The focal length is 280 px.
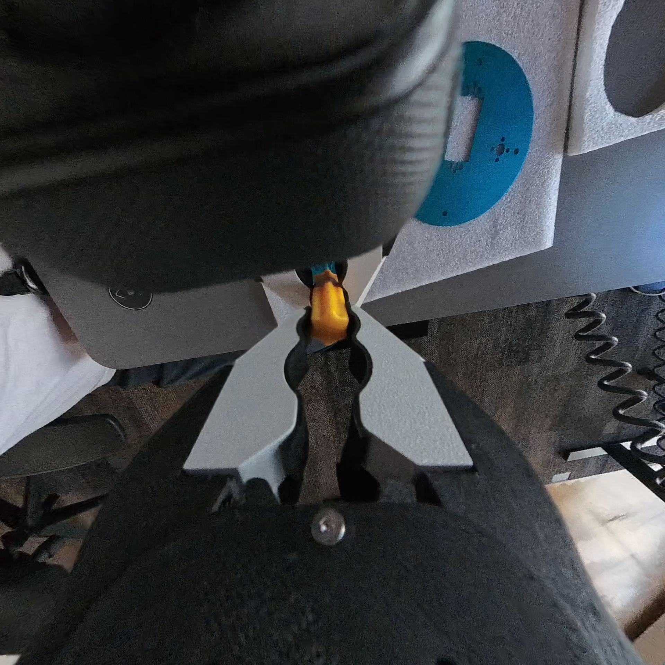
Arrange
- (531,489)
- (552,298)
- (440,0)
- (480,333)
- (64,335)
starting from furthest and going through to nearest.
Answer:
(480,333)
(552,298)
(64,335)
(531,489)
(440,0)

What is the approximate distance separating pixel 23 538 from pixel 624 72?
6.126ft

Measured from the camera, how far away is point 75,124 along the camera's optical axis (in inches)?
1.32

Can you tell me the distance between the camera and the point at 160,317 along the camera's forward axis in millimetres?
262

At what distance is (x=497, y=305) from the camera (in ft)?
0.976

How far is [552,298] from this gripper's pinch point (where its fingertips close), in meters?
0.281

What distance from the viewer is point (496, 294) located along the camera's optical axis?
291 mm

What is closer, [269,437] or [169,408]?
[269,437]

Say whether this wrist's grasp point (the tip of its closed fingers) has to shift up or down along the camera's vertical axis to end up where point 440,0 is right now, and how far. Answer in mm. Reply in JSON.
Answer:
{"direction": "up", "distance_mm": 26}

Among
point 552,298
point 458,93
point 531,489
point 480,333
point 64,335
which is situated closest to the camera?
point 531,489

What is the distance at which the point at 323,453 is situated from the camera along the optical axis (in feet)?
4.541

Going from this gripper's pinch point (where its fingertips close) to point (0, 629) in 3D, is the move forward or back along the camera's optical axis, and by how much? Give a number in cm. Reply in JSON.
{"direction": "forward", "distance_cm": 74.7}

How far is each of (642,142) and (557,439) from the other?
176.0 centimetres

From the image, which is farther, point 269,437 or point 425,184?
point 269,437

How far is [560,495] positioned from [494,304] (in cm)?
223.5

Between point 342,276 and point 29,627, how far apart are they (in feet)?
5.346

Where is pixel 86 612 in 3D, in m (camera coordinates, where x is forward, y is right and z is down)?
(0.043, -0.038, 0.044)

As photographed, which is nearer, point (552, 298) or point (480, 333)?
point (552, 298)

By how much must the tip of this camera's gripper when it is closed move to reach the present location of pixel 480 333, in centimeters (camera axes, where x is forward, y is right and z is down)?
(100.2, 61.5, 1.7)

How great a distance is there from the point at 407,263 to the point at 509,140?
0.397 feet

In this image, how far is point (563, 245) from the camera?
0.902 ft

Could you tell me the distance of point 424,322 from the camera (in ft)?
3.552

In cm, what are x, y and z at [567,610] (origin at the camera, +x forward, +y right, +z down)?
(4.2, 3.6, 4.2)

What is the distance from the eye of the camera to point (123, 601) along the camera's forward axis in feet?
0.137

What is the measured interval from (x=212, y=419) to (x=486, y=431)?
0.237 feet

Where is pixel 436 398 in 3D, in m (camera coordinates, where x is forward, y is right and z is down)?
(0.081, 0.030, 0.019)

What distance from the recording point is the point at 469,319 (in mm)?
1122
